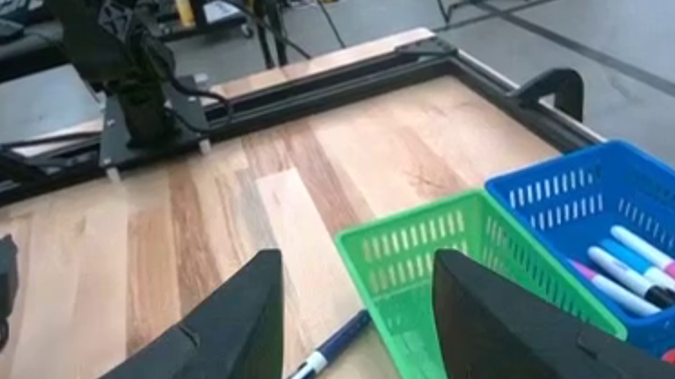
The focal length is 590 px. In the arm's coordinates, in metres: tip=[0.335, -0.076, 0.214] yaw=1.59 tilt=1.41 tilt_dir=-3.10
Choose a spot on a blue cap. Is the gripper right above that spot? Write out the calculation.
Blue cap: pixel (612, 245)
Going straight down, the gripper lands: below the image
Gap right in the image ≈ 0.180 m
Gap up in the image ≈ 0.244 m
Image right, in the arm's axes = (cos(yaw), sin(yaw)) = (cos(1.59), sin(1.59)) = (-0.019, 1.000)
Image up, in the arm's axes = (-sin(yaw), cos(yaw)) = (-1.000, -0.019)
Move = gap right · image right + gap up · image up = 0.180 · (-0.019, 1.000) + 0.244 · (-1.000, -0.019) = (-0.247, 0.175) m
Goal = tip + move = (0.335, -0.076) + (-0.247, 0.175) = (0.088, 0.099) m
Distance to move = √((-0.247)² + 0.175²) = 0.303 m
Lined up (within 0.02 m)? 0.303 ≥ 0.02, so no
